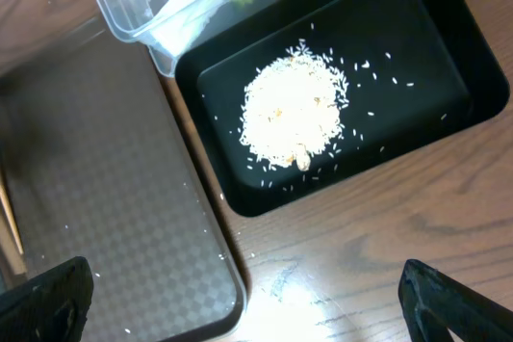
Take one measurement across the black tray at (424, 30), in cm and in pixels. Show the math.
True size ≈ 27.5 cm
Edge pixels: (201, 137), (474, 22)
Size in pixels = √((474 - 201)² + (137 - 22)²) = 296 px
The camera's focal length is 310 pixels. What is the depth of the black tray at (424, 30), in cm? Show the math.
Distance = focal length × true size / size in pixels = 310 × 27.5 / 296 = 28.8 cm
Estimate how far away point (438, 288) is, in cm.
7.6
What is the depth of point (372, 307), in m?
0.324
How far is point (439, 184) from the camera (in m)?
0.309
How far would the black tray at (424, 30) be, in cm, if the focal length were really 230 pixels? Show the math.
Distance = focal length × true size / size in pixels = 230 × 27.5 / 296 = 21.4 cm
